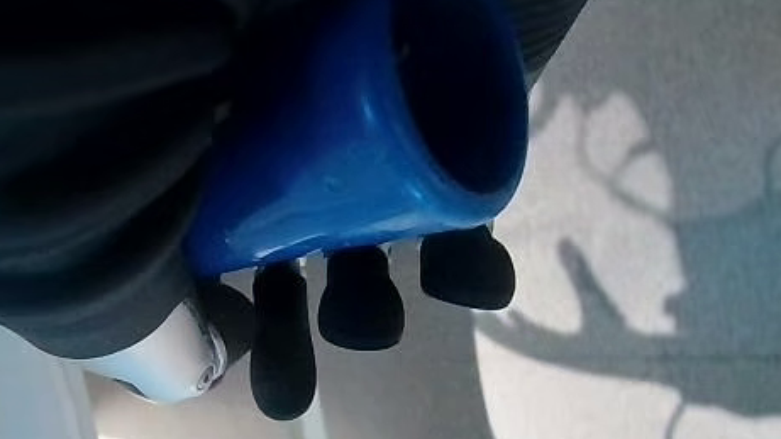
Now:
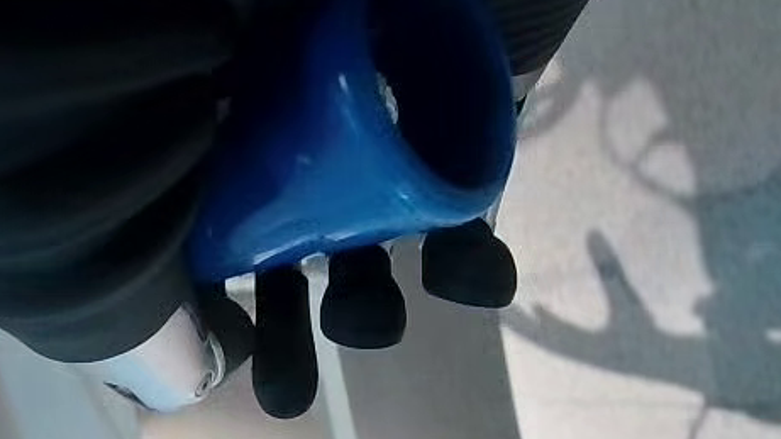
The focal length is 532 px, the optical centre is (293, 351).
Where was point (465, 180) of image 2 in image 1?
on the gripper
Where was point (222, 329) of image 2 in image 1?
on the gripper
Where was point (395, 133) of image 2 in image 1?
on the gripper
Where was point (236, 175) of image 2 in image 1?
on the gripper
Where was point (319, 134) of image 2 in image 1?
on the gripper
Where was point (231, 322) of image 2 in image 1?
on the gripper
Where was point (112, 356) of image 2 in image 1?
on the gripper
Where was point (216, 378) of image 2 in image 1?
on the gripper
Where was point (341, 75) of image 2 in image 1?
on the gripper
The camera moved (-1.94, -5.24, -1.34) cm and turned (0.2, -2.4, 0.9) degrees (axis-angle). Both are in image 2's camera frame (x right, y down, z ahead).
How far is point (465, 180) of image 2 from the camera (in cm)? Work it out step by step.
Match in image 1: it moves with the camera, so can't triangulate
Depth by eye ≈ 7.7 cm
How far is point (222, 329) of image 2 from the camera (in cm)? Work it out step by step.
Match in image 1: it moves with the camera, so can't triangulate
Depth by eye ≈ 11.5 cm
